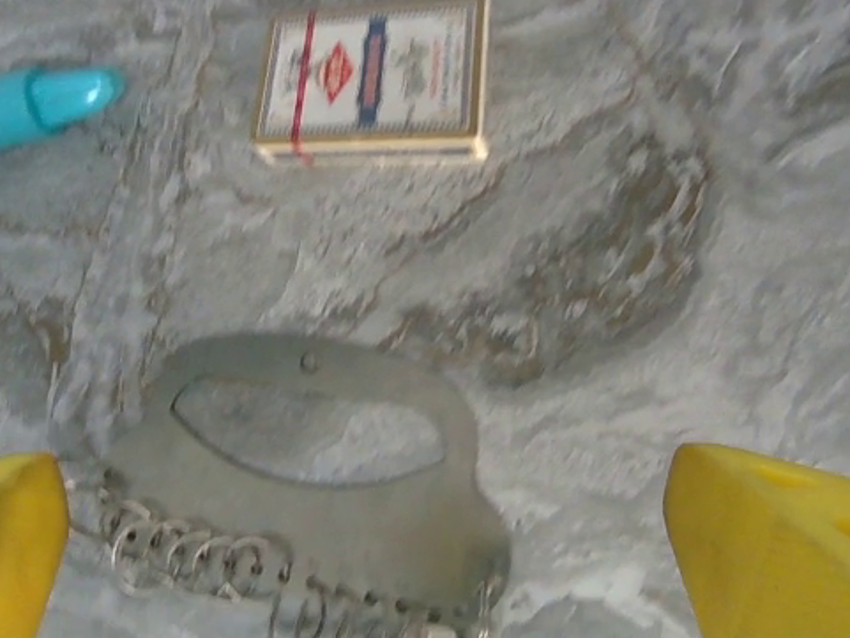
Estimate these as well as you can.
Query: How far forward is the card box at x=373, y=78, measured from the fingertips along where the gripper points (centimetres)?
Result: Looks like 18.8cm.
